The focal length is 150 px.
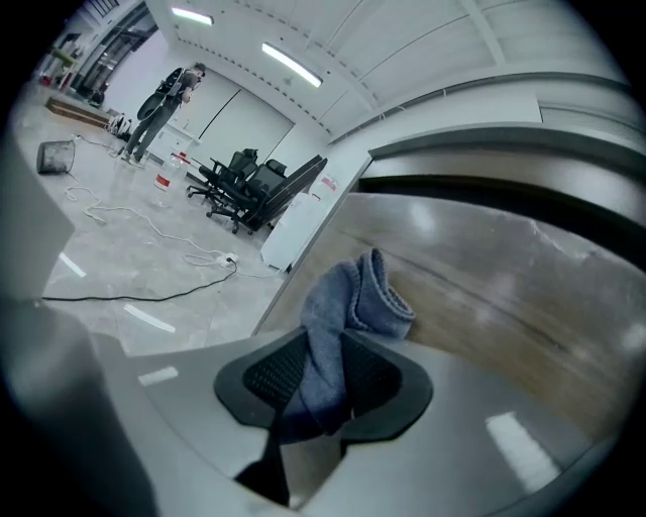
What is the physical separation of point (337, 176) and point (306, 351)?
167.2 centimetres

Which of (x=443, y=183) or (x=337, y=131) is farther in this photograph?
(x=337, y=131)

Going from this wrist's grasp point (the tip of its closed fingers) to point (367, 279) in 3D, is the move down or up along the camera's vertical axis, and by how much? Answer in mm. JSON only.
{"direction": "up", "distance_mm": 36}

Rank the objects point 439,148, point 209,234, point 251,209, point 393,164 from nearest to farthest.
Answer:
point 439,148 → point 393,164 → point 209,234 → point 251,209

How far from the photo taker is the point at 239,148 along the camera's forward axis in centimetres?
266.5

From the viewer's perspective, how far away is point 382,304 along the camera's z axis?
0.10 meters

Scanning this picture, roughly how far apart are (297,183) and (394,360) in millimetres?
2562

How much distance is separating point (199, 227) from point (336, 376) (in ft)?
5.34

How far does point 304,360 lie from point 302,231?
1.50 m

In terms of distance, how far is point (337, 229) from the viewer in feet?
0.66

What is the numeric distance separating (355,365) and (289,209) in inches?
64.91

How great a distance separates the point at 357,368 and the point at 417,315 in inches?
1.95

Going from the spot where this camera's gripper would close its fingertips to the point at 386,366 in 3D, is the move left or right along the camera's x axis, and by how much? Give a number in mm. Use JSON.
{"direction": "right", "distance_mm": 36}

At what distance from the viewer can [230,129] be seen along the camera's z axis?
2.41 meters

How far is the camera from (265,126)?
8.739 ft

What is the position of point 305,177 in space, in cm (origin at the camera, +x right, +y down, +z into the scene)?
(-36.8, -126.1, 227.0)

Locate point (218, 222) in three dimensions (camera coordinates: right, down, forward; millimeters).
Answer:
(-1316, -391, 1563)

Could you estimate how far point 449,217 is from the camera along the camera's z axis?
3.66 inches

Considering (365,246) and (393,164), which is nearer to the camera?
(365,246)

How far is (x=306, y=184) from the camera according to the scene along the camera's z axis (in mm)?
2325

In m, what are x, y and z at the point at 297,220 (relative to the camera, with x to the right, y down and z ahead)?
(-0.308, -0.345, 1.468)

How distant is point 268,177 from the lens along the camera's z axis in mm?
1972

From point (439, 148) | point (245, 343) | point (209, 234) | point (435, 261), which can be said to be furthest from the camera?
point (209, 234)

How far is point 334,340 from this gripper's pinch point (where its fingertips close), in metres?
0.02

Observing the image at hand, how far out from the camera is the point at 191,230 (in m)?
1.00

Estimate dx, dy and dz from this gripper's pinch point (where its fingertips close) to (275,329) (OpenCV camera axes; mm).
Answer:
(-71, 57, 96)
